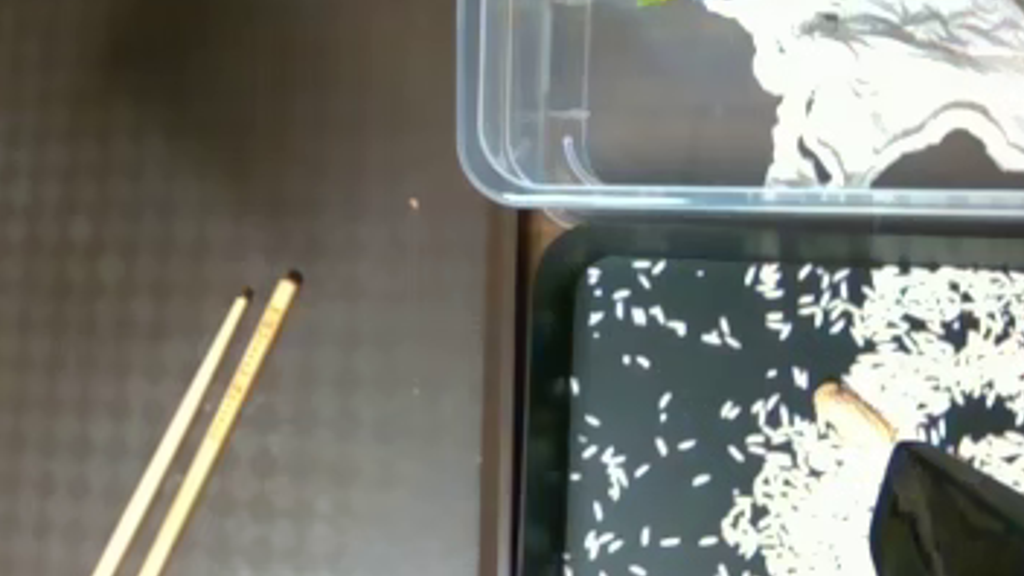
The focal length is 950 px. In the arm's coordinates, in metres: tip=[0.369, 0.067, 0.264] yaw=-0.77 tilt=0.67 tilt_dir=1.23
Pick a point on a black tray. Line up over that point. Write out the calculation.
Black tray: at (609, 240)
Spot straight below the gripper: (628, 393)
Offset right in the image ~ -0.004 m
Offset up in the image ~ 0.056 m
Image right, in the arm's axes = (cos(yaw), sin(yaw)) = (cos(-0.77), sin(-0.77)) = (0.718, -0.696)
Image up, in the arm's axes = (-sin(yaw), cos(yaw)) = (0.696, 0.718)
Move = offset right * image right + offset up * image up = -0.004 * (0.718, -0.696) + 0.056 * (0.696, 0.718) = (0.036, 0.043) m
New position = tip + move = (0.369, 0.067) + (0.036, 0.043) = (0.405, 0.110) m
Distance to move = sqrt(0.036**2 + 0.043**2) = 0.056 m
Lined up to begin with (within 0.02 m)? 0.056 >= 0.02, so no
